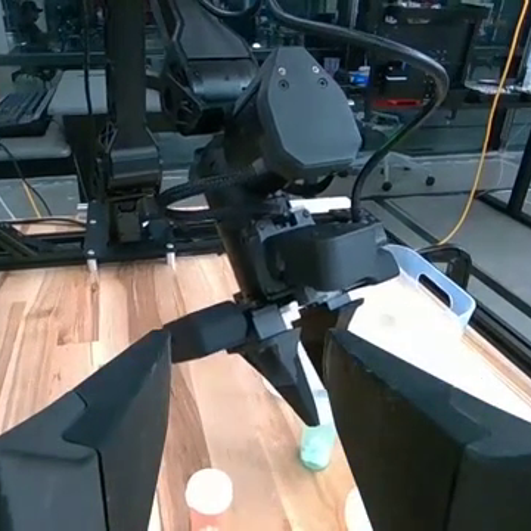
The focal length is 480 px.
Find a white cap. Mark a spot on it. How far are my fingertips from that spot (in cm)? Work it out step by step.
Where the fingertips would meet: at (258, 346), depth ≈ 10.9 cm
White cap: at (210, 484), depth ≈ 26.9 cm
Ahead = object depth - fingertip depth = 26.9 - 10.9 = 16.0 cm
Right of the fingertips ≈ -1.2 cm
Down from the fingertips ≈ 10.6 cm
Distance = sqrt(ahead^2 + right^2 + down^2) = sqrt(16.0^2 + (-1.2)^2 + 10.6^2) = 19.2 cm
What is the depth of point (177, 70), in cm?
32.9
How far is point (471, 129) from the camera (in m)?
3.591
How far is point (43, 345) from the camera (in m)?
0.490
